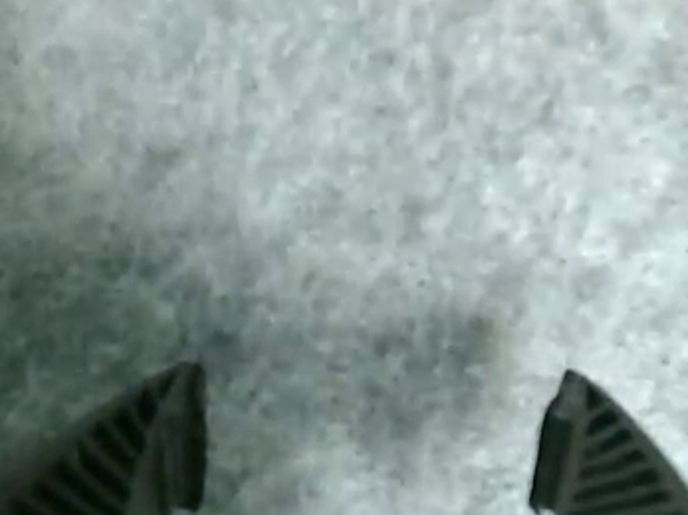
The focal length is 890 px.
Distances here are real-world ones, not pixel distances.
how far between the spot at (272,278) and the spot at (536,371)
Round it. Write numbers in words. Four centimetres
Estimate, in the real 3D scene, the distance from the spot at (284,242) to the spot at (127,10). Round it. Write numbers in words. Four centimetres
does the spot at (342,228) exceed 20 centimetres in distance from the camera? No
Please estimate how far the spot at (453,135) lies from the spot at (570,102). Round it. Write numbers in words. Two centimetres
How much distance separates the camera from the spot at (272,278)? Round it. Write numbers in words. Thirteen centimetres
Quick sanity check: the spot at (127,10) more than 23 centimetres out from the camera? No
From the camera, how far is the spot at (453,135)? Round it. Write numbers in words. Fourteen centimetres
